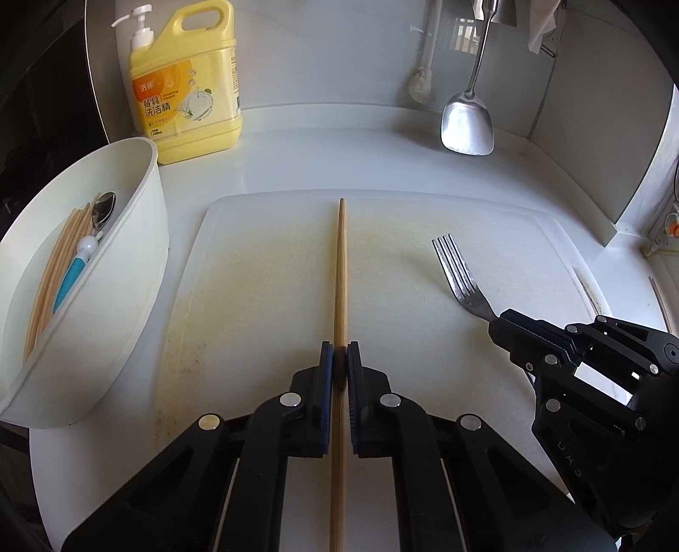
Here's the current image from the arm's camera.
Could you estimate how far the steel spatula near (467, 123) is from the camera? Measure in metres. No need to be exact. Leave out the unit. 0.29
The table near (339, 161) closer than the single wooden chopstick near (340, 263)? No
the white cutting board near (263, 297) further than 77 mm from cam Yes
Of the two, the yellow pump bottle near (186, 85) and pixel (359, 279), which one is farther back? yellow pump bottle near (186, 85)
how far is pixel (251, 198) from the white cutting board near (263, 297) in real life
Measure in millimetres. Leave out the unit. 105
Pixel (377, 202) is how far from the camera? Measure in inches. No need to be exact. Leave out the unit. 8
